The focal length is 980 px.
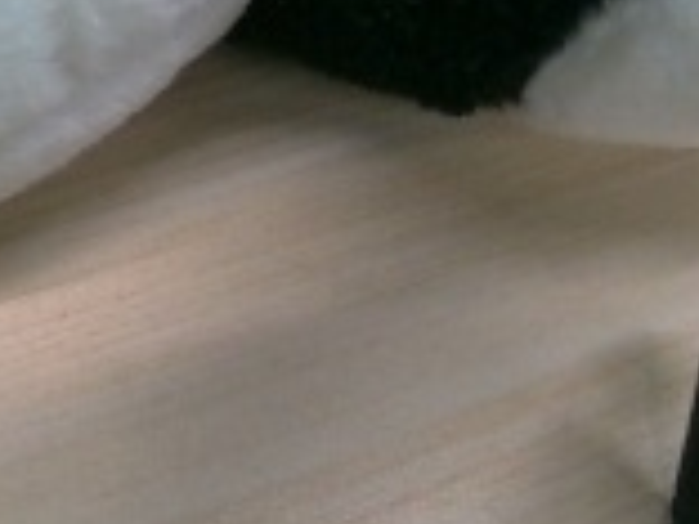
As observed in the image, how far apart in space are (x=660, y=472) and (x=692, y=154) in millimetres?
43

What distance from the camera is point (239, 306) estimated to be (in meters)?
0.113

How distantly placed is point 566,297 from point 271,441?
0.040m

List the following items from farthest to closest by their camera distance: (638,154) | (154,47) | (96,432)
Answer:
(638,154)
(96,432)
(154,47)

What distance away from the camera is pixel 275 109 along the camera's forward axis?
4.99 inches

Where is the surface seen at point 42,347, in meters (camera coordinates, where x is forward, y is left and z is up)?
(0.105, 0.034, -0.010)

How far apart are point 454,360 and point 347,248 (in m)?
0.018

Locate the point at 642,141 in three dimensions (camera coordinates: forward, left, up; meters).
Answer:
(0.099, -0.026, 0.011)

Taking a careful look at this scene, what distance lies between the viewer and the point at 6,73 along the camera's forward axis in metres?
0.061

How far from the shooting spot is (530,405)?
0.378 ft

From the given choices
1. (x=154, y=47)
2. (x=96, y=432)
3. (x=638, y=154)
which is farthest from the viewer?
(x=638, y=154)

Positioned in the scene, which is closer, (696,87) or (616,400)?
(696,87)

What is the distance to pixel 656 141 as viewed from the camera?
0.098 m

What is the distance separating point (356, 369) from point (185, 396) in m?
0.020

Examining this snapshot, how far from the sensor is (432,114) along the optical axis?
0.429ft

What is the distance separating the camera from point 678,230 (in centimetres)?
13.1

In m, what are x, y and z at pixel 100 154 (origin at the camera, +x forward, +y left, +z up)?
(0.118, 0.031, 0.013)

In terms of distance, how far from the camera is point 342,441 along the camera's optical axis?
108 mm

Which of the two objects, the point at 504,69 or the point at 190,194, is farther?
the point at 190,194

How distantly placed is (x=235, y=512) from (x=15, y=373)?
0.028 metres

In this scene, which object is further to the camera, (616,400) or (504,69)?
(616,400)

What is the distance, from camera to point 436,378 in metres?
0.114
